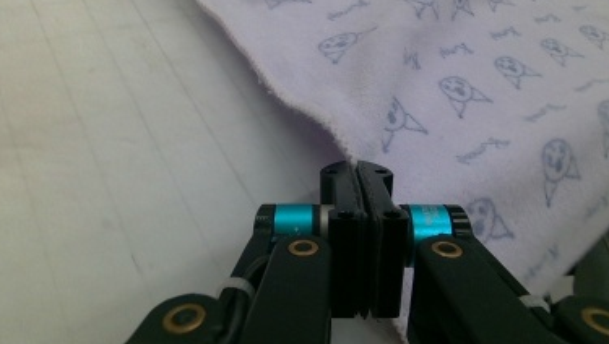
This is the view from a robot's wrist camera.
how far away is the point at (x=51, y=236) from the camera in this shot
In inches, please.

Approximately 4.2 in.

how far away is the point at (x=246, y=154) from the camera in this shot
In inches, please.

Approximately 5.3 in.

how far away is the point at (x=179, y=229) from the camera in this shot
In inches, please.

Approximately 4.5 in.

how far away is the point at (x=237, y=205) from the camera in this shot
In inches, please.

Approximately 4.8 in.

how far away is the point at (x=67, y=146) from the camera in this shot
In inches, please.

Approximately 4.8 in.

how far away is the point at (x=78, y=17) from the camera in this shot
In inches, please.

Approximately 6.3 in.

